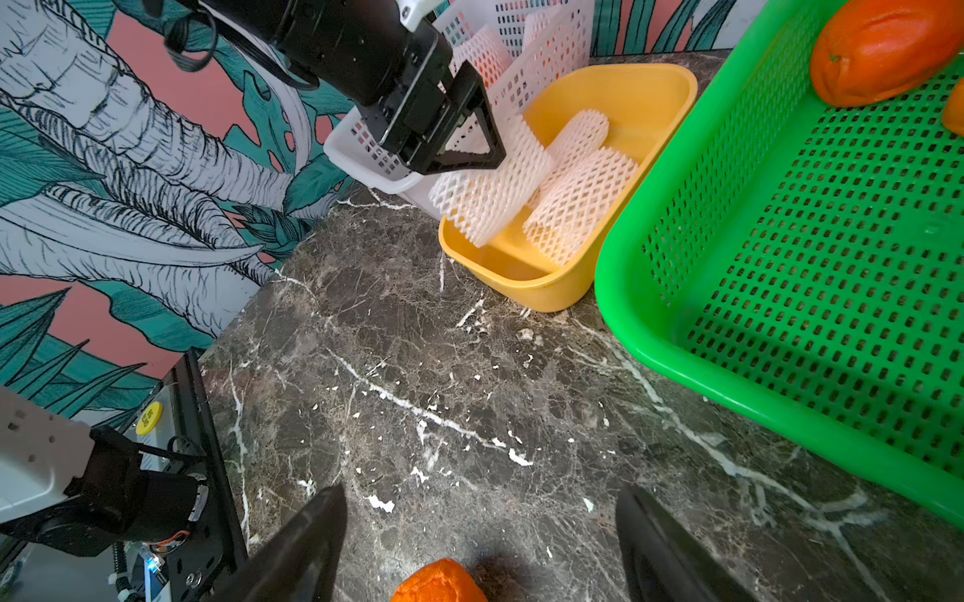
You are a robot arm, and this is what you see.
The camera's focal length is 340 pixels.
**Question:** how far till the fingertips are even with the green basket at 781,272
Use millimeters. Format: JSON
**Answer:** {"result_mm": 166}

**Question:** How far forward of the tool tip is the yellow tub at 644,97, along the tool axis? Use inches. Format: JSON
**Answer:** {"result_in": 12.8}

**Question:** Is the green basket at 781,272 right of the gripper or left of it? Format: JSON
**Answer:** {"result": "right"}

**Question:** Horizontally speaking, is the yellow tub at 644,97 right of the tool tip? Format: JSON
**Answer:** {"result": true}

